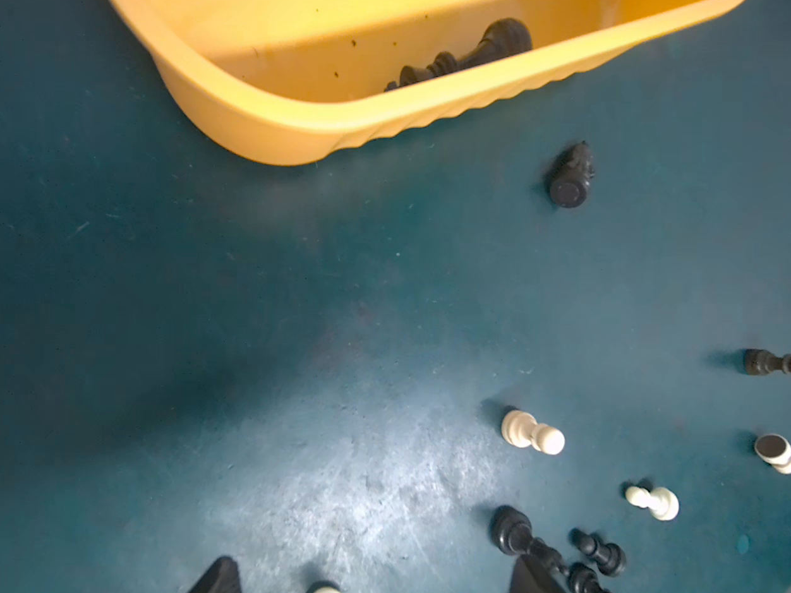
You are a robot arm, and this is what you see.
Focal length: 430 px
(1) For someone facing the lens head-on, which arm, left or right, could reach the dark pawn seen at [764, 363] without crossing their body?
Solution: left
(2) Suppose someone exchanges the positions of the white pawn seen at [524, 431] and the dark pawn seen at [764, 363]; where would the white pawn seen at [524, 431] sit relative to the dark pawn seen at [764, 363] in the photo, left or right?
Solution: right
